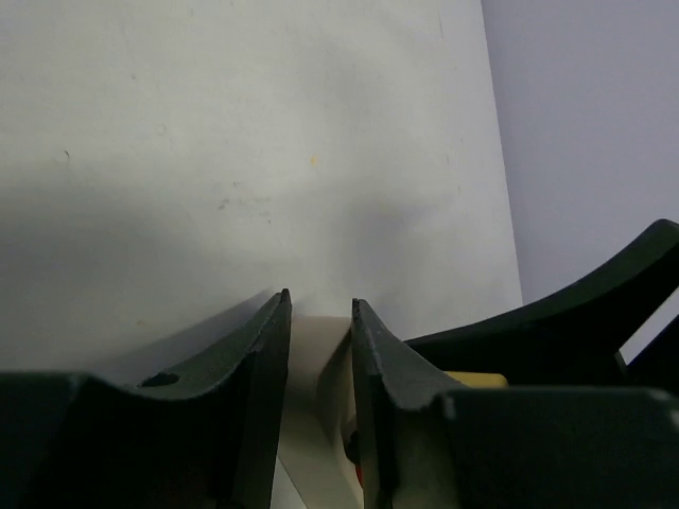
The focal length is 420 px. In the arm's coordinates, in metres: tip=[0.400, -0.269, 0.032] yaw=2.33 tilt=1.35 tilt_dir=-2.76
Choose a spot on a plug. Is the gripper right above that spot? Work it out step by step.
Plug: at (477, 378)
Where the gripper would land: (277, 309)
Error right in the image: about 0.046 m
Error up in the image: about -0.024 m
Image right, in the arm's axes = (cos(yaw), sin(yaw)) = (cos(2.33), sin(2.33)) = (-0.688, 0.725)
Image up, in the arm's axes = (-sin(yaw), cos(yaw)) = (-0.725, -0.688)
Move = error right * image right + error up * image up = 0.046 * (-0.688, 0.725) + (-0.024) * (-0.725, -0.688) = (-0.014, 0.050) m
New position = tip + move = (0.400, -0.269) + (-0.014, 0.050) = (0.386, -0.219) m
Distance to move = sqrt((-0.014)^2 + 0.050^2) = 0.052 m
Lined up (within 0.02 m)? 0.052 >= 0.02, so no
